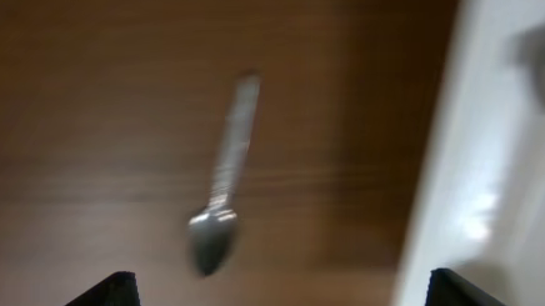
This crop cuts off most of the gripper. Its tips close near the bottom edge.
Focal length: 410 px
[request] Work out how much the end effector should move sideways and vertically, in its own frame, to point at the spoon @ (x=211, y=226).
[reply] 1.9 inches left; 3.5 inches down
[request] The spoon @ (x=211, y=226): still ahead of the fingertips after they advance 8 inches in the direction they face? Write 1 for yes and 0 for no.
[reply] 0
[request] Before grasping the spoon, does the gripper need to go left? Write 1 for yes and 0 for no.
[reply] 1
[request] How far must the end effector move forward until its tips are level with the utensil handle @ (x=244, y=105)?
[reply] 5.4 inches
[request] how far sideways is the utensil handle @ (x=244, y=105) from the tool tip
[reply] 0.9 inches left
